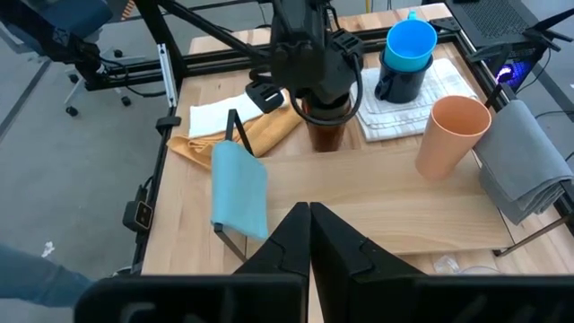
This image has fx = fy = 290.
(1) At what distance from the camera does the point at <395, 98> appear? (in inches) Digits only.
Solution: 24.6
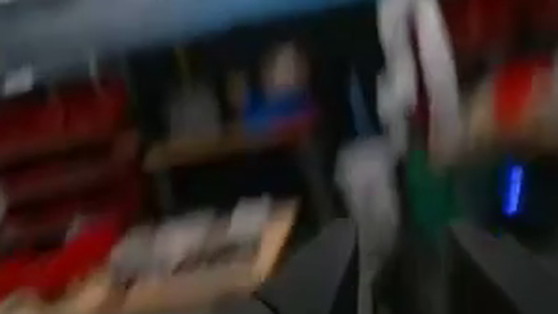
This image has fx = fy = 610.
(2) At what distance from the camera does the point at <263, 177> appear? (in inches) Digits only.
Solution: 181.8
